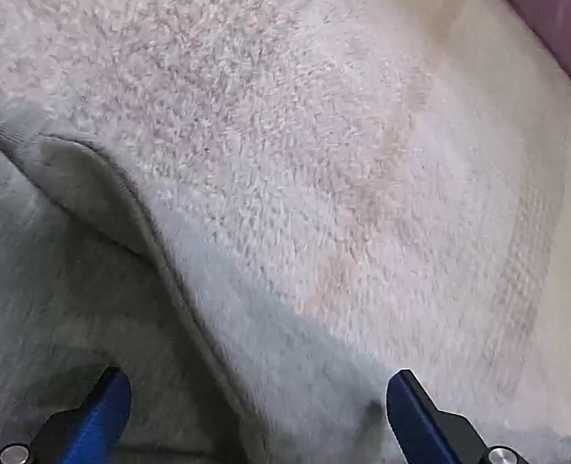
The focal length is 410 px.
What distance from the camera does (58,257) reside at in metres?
0.103

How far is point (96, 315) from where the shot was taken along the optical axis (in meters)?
0.108

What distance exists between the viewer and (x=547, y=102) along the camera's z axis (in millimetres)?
254

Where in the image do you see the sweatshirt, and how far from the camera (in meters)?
(5, 265), 0.091 meters

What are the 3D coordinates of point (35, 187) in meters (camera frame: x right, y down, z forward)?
(-0.067, -0.013, 0.095)

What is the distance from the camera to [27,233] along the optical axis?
0.310 feet

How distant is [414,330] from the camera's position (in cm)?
16.5

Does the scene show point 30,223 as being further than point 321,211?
No

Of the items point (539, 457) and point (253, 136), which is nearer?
point (253, 136)

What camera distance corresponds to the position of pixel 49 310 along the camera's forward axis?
101 millimetres

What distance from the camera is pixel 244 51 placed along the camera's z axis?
0.144 metres

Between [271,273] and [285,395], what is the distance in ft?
0.142

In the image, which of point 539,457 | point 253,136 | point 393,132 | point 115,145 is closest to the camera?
point 115,145

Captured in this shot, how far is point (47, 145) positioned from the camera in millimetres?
94

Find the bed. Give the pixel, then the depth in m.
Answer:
(259,71), 0.145 m

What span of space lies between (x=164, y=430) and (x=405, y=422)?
0.073m

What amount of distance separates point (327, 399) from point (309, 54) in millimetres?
130

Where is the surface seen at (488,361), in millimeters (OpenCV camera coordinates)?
(108, 65, 188)

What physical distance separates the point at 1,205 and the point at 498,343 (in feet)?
0.740
